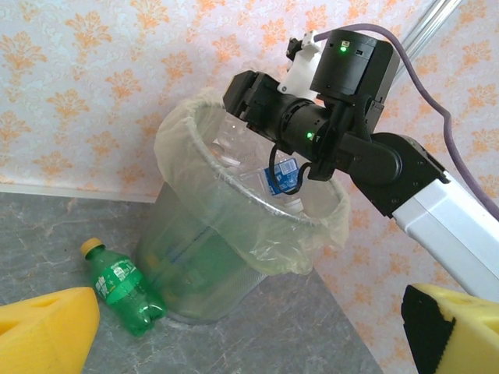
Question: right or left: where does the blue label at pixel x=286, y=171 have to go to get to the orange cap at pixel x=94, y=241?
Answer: left

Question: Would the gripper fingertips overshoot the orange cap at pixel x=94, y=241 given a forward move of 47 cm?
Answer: yes

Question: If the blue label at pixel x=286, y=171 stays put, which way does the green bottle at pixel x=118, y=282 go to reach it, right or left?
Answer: right

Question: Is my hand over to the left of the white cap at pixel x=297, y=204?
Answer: yes

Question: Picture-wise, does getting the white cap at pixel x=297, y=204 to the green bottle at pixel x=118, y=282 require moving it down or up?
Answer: down

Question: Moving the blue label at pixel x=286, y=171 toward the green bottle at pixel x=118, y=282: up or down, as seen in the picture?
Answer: down

